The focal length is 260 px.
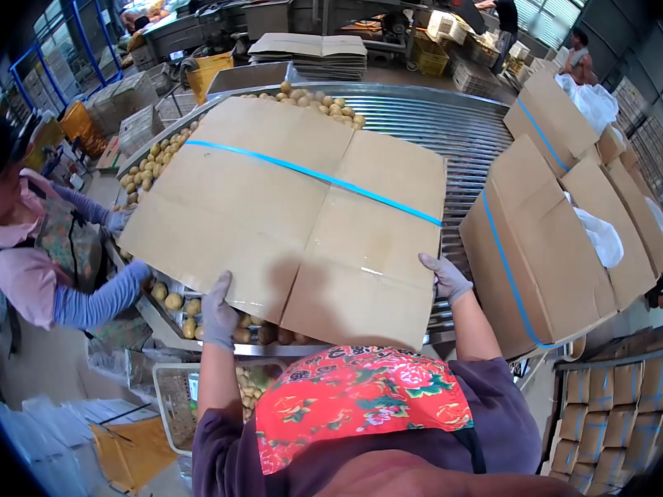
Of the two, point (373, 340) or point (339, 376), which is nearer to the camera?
point (339, 376)

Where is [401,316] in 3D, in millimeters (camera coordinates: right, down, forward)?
(129, 129, 453)

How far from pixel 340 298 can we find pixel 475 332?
0.847ft

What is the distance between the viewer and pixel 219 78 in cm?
96.9

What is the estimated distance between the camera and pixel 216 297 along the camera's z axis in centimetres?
39.3

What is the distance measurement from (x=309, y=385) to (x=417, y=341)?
25.5cm

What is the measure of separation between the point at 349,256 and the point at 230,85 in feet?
3.567

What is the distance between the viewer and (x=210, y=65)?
1.308m

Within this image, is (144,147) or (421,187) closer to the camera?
(421,187)

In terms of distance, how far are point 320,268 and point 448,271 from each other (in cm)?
25.6

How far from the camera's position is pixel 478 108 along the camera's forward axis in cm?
90.0

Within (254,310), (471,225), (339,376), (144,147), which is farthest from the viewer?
(144,147)

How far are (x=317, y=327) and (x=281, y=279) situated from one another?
0.107m

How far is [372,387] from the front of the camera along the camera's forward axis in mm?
230

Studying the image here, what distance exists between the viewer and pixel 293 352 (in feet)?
1.729

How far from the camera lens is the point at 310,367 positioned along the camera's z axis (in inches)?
13.51

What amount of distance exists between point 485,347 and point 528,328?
0.333 ft

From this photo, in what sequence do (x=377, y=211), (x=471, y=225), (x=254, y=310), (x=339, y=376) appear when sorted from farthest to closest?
(x=471, y=225), (x=377, y=211), (x=254, y=310), (x=339, y=376)

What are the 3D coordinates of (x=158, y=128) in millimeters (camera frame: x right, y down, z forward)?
(-1233, -835, 1340)

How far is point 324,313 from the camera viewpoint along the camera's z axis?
1.458ft

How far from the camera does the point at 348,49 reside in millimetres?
1108

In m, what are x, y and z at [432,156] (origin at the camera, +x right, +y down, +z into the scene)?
(0.268, -0.246, 0.608)

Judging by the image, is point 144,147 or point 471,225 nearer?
point 471,225
